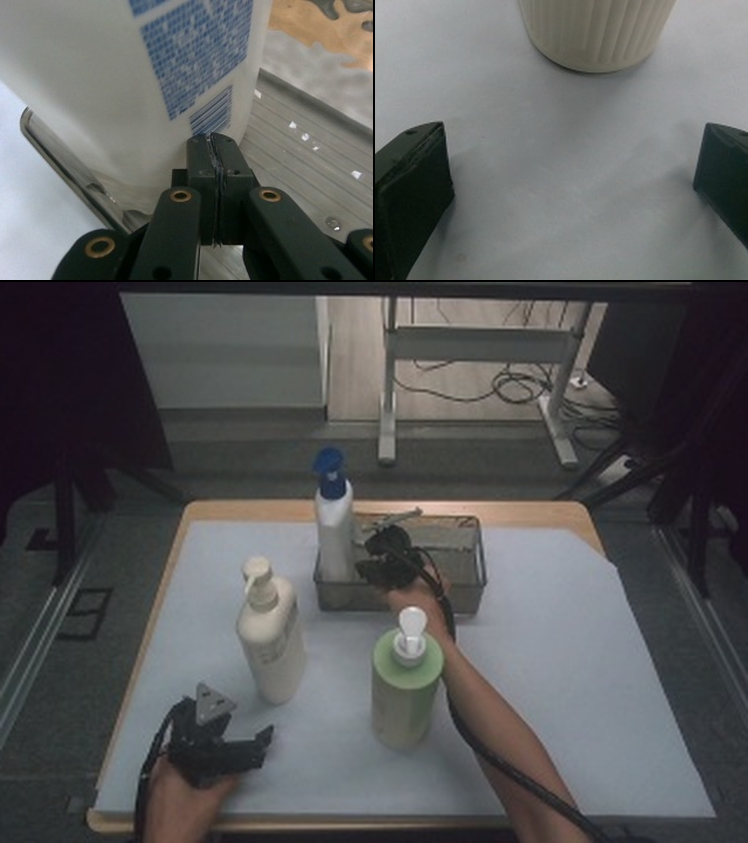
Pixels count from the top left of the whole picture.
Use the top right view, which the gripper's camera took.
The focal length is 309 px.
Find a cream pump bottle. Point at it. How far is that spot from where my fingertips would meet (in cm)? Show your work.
Where the fingertips would meet: pixel (581, 150), depth ≈ 11.2 cm
Cream pump bottle: pixel (601, 17), depth ≈ 9.8 cm
Forward = object depth - fingertip depth = 9.8 - 11.2 = -1.4 cm
Right of the fingertips ≈ 0.5 cm
Down from the fingertips ≈ -4.2 cm
Total distance = √(forward² + right² + down²) = √((-1.4)² + 0.5² + (-4.2)²) = 4.5 cm
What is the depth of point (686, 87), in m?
0.12
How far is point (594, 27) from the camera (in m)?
0.10
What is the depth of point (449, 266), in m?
0.09
